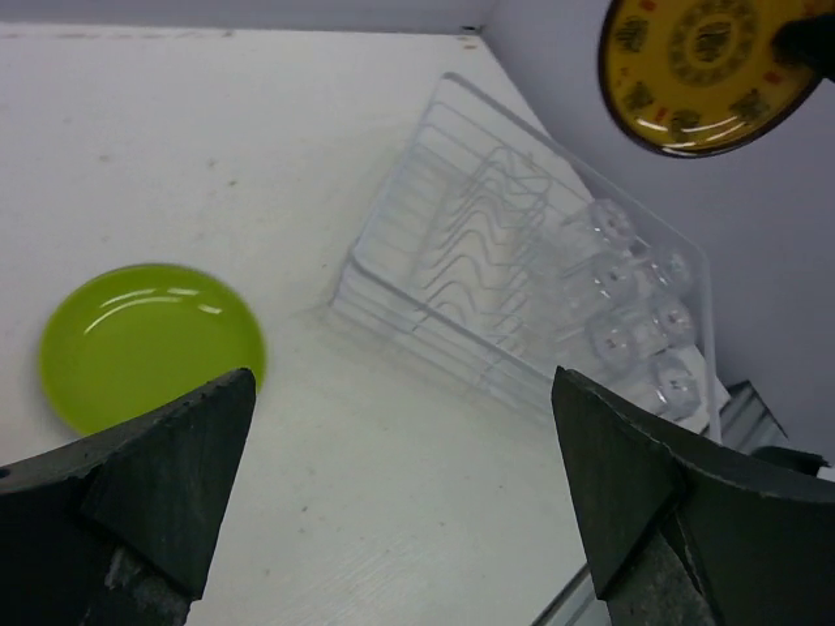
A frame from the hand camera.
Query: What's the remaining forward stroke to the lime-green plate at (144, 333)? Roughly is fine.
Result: It's 17 cm.
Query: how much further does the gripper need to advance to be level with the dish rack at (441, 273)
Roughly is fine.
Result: 33 cm more.
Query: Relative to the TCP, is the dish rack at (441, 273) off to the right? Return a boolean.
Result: true
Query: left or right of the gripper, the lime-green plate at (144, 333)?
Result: Pretty sure it's left.
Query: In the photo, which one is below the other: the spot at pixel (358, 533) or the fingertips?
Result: The spot at pixel (358, 533) appears below the fingertips in the photo.
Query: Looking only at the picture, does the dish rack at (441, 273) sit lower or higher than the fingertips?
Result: In the picture, the dish rack at (441, 273) appears higher than the fingertips.
